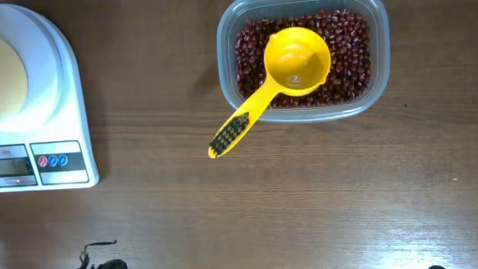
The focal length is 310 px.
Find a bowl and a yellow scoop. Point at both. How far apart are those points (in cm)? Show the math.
Bowl: pixel (9, 69), depth ≈ 32.0 cm
Yellow scoop: pixel (297, 51), depth ≈ 30.2 cm
Difference in the image plane ≈ 30.4 cm
Depth difference = 32.0 − 30.2 = 1.8 cm
Total distance = √(difference in the image plane² + depth difference²) = √(30.4² + 1.8²) = 30.5 cm
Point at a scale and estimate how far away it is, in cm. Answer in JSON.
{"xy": [36, 147], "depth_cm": 38.1}
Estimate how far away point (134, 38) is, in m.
0.37
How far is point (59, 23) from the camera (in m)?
0.38
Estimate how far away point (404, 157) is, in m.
0.36
